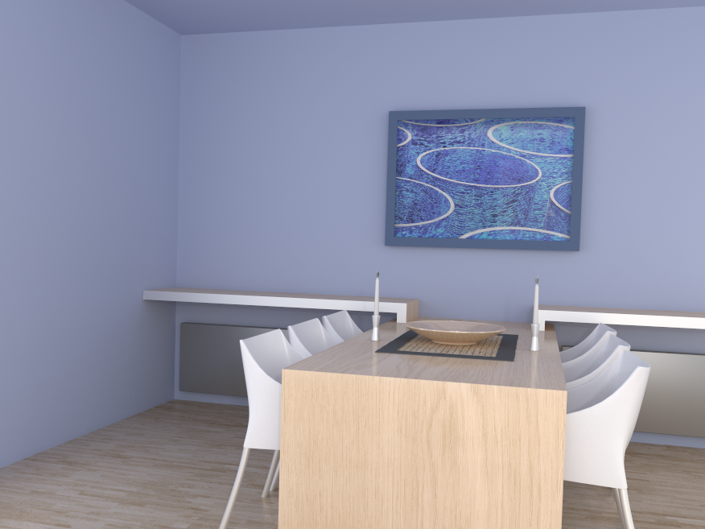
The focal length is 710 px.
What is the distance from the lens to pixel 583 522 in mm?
3110

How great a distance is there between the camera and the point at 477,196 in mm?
4671

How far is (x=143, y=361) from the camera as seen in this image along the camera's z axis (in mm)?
4890

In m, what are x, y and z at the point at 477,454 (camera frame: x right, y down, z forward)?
(0.43, 0.65, 2.44)

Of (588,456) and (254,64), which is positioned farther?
(254,64)

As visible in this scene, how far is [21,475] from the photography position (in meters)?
3.49

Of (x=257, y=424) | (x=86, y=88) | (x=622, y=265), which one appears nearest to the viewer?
(x=257, y=424)

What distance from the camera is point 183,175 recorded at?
208 inches

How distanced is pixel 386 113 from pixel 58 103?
6.85 ft

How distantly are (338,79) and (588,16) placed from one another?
167 centimetres

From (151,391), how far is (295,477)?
269cm

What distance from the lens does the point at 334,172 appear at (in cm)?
498

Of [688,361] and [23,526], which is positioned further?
[688,361]

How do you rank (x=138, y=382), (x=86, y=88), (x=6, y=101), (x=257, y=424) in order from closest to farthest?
(x=257, y=424) < (x=6, y=101) < (x=86, y=88) < (x=138, y=382)

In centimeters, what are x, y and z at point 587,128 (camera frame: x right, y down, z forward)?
(149, -86, 456)

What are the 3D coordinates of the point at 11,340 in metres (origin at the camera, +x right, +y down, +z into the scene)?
(-1.75, 0.39, 3.65)

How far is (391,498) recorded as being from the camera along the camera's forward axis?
2.52 metres

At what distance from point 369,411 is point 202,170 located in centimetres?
319

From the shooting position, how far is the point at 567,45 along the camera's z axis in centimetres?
458

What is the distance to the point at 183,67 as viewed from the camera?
5265mm

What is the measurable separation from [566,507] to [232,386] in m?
2.62

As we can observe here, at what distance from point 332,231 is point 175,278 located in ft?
4.13
